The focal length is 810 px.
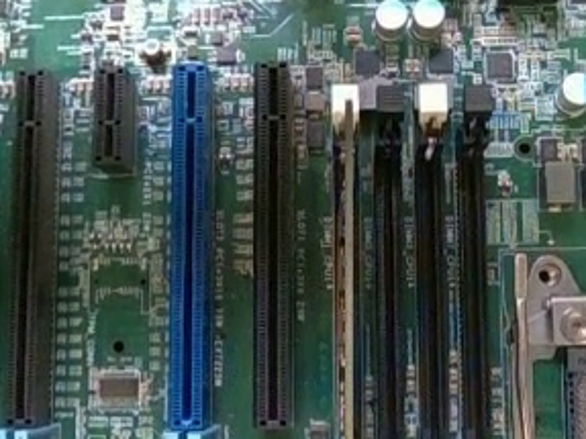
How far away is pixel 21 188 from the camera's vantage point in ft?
0.668

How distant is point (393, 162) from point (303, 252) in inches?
1.23

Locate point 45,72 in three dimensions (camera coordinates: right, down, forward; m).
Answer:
(-0.063, -0.037, 0.207)

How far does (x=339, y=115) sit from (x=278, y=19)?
3.9cm

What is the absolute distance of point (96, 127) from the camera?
203 mm

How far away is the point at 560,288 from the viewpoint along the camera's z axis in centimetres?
19.5

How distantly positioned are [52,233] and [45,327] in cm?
2.4

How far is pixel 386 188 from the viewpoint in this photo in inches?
7.85

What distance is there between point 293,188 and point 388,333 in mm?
43

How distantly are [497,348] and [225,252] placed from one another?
0.231 feet

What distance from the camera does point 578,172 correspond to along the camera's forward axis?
19.8 centimetres

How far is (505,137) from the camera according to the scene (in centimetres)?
20.3

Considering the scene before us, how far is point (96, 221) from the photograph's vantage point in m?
0.206

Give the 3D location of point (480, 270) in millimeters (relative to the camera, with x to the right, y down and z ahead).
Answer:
(45, 13, 195)

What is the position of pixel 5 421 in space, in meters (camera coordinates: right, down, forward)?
(-0.070, 0.049, 0.190)

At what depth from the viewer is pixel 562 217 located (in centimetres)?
19.9

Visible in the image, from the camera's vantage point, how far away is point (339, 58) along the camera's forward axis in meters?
0.210

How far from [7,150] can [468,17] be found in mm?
124
